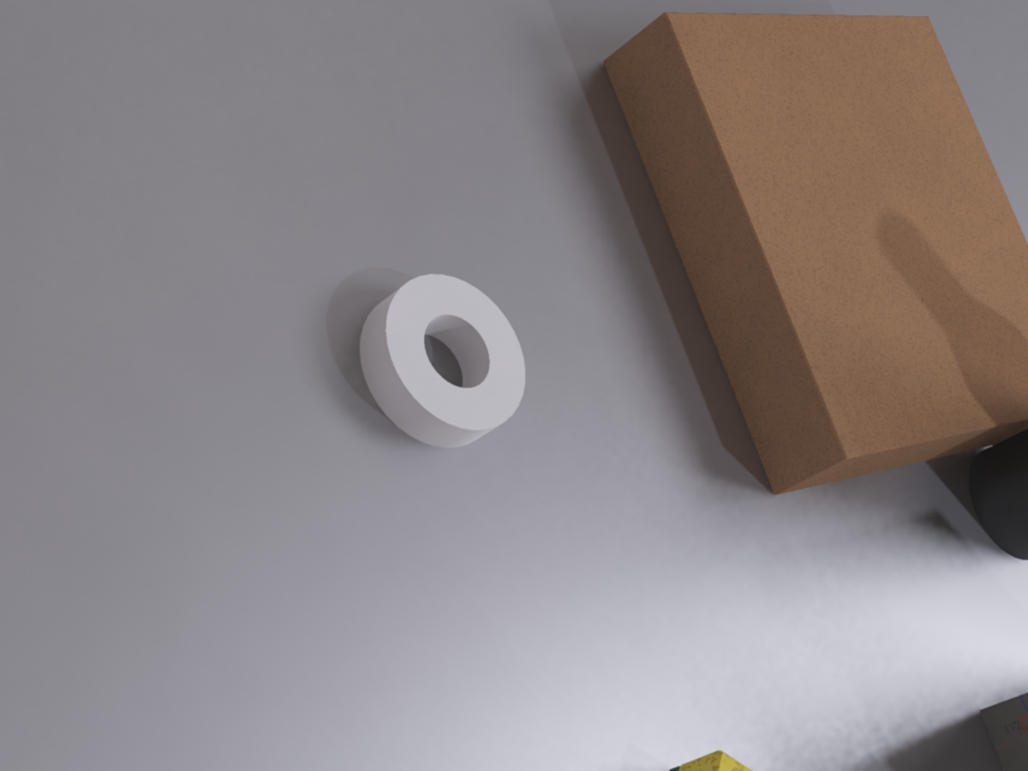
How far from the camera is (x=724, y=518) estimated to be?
2.952 feet

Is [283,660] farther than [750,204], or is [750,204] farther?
[750,204]

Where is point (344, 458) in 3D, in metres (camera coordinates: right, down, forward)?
(-0.065, 0.028, 0.785)

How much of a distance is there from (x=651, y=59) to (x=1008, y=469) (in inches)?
10.42

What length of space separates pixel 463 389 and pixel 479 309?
0.04 metres

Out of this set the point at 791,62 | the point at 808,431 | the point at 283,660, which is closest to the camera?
the point at 283,660

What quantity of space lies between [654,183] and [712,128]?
44 mm

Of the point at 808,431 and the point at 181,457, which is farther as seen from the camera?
the point at 808,431

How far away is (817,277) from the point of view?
93.1cm

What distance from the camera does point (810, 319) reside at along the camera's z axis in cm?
91.6

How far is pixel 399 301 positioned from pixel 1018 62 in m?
0.55

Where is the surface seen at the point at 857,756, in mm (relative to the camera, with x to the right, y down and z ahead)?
(149, 161, 892)

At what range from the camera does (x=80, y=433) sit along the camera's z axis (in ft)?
2.36

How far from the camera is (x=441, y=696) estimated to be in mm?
768

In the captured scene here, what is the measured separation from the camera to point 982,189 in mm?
1043

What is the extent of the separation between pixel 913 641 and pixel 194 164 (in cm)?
39.7

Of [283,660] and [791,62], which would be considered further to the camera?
[791,62]

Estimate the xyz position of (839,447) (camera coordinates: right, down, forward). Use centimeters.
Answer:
(14.2, 2.7, 89.5)

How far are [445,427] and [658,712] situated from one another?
14.7 centimetres

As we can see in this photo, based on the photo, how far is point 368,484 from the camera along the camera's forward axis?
0.79m

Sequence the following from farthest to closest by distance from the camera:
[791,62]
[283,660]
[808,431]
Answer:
[791,62] > [808,431] > [283,660]

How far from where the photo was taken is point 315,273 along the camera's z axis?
81.3cm

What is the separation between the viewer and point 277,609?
73.9cm
